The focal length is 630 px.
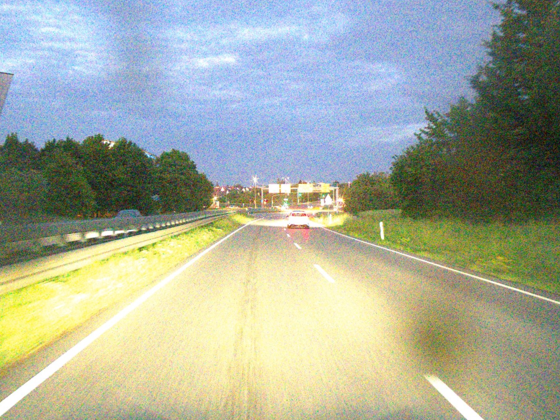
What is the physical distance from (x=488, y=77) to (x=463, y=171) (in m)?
7.39

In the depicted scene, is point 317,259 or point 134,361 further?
point 317,259

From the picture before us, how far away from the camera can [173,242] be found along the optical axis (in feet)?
62.4

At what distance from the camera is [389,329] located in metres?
8.12

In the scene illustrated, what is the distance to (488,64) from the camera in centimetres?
3807

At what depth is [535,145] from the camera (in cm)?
3476

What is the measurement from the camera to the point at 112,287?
10215mm

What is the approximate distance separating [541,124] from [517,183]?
24.9 feet

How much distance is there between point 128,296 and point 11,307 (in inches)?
154

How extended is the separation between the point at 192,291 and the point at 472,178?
33.7 metres

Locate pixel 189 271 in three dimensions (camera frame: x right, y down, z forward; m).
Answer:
(-2.22, 1.42, 15.35)

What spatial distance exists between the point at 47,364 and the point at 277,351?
7.73ft

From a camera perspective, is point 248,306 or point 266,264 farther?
point 266,264

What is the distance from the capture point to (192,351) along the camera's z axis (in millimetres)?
6677

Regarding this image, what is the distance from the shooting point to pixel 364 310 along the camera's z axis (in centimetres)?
971

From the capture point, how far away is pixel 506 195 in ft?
121

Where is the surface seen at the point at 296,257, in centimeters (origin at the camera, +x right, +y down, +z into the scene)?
(52, 144, 2015)

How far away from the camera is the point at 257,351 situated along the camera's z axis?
6821mm

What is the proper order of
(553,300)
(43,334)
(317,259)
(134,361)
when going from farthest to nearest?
(317,259) > (553,300) > (43,334) > (134,361)

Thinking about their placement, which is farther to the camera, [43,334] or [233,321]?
[233,321]

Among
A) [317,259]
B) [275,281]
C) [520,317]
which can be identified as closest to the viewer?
[520,317]

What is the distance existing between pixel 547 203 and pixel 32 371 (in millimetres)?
29779

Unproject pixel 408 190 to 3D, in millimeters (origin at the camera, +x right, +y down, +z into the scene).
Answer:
(11303, -1639, 55530)
